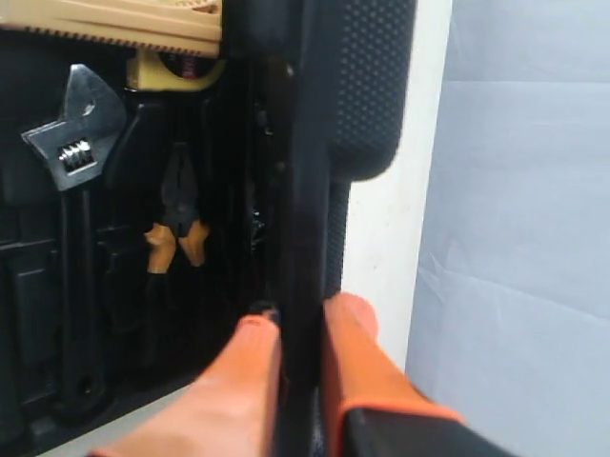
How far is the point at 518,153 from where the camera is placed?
601mm

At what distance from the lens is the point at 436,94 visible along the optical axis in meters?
0.557

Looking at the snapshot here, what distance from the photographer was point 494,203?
630 millimetres

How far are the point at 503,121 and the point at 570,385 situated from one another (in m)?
0.342

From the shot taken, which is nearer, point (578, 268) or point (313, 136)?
point (313, 136)

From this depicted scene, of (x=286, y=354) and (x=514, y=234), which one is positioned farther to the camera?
(x=514, y=234)

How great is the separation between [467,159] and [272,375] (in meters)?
0.612

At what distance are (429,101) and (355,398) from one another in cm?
51.9

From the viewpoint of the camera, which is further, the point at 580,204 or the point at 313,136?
the point at 580,204

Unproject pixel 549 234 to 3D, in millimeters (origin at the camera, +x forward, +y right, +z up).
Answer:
(588, 305, -31)

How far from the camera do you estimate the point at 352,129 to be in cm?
9.7

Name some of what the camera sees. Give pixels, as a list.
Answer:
- yellow tape measure (176, 69)

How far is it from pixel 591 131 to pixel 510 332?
27.7 cm

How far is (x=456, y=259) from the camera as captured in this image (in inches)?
26.71

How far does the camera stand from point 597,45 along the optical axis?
0.529 m

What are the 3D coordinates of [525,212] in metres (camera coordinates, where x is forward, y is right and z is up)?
(0.604, 0.283, -0.004)

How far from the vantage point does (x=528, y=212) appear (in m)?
0.602

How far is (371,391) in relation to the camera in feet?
0.248
